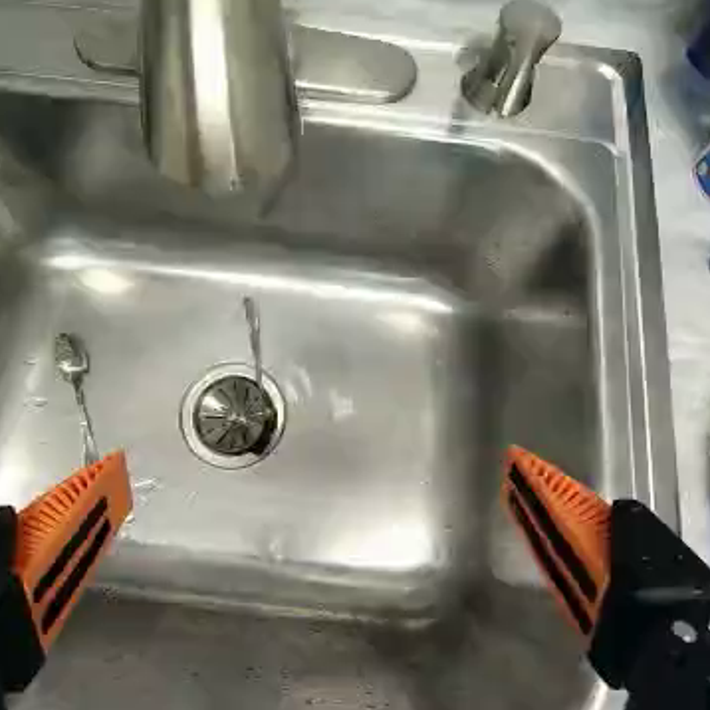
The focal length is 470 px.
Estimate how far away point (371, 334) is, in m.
0.516
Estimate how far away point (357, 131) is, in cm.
36.4
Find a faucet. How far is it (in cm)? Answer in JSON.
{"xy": [217, 76], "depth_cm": 13.7}
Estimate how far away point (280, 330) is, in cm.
51.6
